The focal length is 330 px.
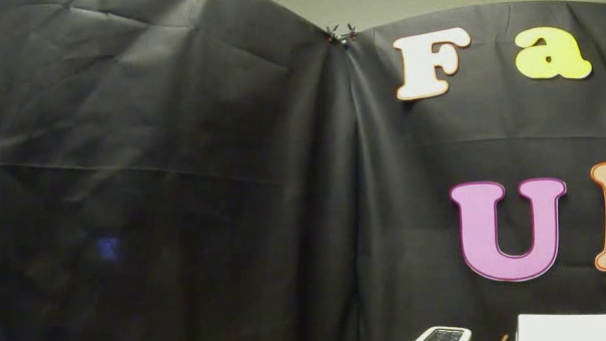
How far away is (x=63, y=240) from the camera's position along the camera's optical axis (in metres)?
0.380

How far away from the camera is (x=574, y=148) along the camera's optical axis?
629 millimetres

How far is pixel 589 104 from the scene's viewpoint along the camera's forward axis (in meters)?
0.618

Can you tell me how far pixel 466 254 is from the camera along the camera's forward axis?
0.761 meters

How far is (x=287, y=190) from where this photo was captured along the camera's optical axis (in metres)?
0.808

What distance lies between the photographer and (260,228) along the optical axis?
704 millimetres

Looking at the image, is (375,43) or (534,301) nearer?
(534,301)

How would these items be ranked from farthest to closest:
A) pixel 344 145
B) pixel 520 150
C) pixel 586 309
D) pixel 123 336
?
pixel 344 145 > pixel 520 150 > pixel 586 309 > pixel 123 336

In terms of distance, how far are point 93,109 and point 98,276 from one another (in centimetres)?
31.2

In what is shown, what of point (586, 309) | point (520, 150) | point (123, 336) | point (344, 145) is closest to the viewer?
point (123, 336)

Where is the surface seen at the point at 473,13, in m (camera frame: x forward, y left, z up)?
(0.930, -0.575, 0.703)

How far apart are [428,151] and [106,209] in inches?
33.37

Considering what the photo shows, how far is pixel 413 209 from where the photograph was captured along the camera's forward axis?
90.1 centimetres

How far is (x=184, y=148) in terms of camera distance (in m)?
0.596

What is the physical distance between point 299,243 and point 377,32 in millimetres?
1012

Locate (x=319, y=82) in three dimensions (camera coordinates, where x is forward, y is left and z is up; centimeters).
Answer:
(104.6, -4.7, 33.8)

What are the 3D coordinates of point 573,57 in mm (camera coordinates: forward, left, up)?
(665, -780, 469)

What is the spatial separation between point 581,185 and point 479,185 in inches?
11.63

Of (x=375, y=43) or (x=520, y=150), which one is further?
(x=375, y=43)

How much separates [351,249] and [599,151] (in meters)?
0.808

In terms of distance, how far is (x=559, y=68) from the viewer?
69.6cm

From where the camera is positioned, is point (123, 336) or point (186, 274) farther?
point (186, 274)

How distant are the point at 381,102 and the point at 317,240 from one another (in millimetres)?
588
